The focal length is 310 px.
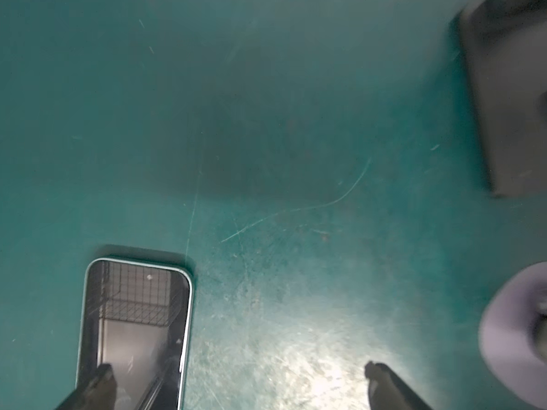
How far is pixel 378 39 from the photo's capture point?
210 millimetres

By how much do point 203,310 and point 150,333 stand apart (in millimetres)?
36

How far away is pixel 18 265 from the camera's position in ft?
0.645

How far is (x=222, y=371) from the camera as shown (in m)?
0.204

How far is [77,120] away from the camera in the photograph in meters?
0.199

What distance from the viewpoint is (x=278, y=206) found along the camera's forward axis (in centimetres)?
20.7

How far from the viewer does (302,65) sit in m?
0.208

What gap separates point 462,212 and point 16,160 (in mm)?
301

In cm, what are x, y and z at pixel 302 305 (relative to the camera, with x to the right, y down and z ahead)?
(1.8, 6.3, 20.7)

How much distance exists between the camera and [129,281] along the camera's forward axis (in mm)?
193

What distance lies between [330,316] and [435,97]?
14.9 centimetres

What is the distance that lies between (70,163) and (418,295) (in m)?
0.247

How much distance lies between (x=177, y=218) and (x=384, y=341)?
6.13 inches

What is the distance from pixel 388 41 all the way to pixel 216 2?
115 mm

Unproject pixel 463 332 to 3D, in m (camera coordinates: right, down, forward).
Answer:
(0.120, 0.077, 0.212)

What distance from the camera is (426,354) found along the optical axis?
211 millimetres

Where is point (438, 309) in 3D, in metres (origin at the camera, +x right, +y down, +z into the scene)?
(0.104, 0.063, 0.211)

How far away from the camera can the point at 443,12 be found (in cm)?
21.2
